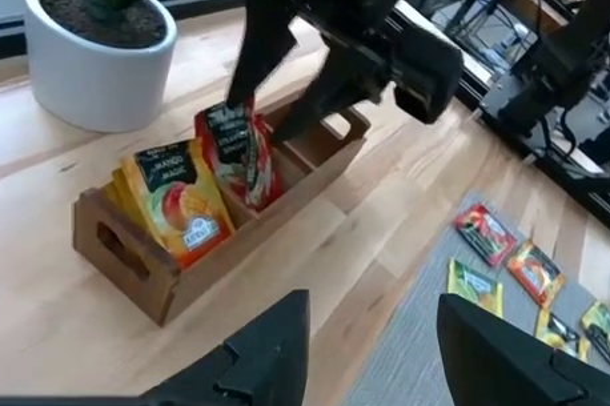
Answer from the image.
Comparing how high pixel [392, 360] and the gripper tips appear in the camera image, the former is lower.
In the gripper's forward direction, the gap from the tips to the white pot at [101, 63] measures 21 cm.
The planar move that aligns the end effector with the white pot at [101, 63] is 17 cm to the left and 7 cm up.
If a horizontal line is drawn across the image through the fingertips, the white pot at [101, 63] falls above it.
